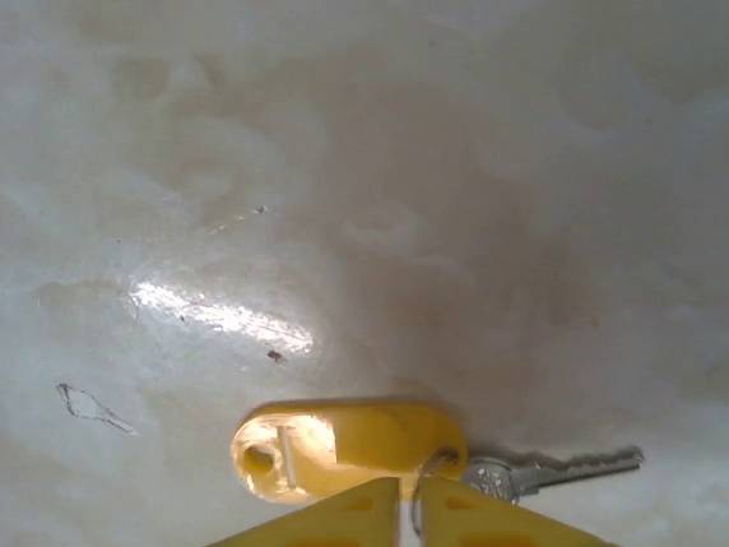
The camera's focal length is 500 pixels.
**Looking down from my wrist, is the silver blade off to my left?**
no

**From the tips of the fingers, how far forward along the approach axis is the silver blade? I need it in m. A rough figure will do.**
0.01 m

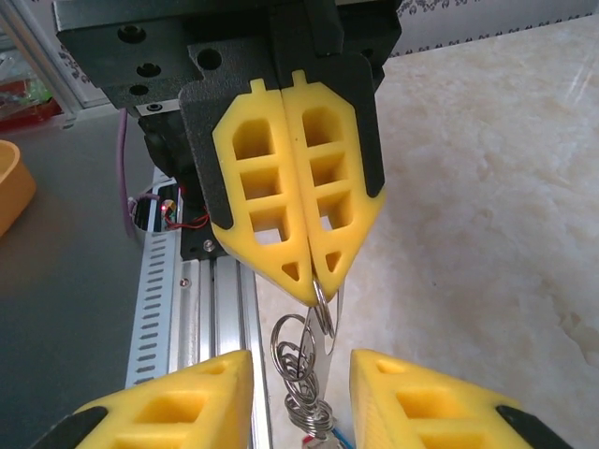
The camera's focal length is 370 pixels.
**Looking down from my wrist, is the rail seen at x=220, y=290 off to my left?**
yes

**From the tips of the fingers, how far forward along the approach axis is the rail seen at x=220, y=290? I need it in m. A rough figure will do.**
0.25 m

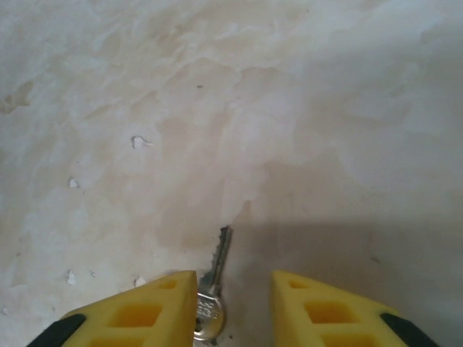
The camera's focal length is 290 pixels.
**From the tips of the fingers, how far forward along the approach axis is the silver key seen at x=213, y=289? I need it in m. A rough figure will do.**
0.01 m

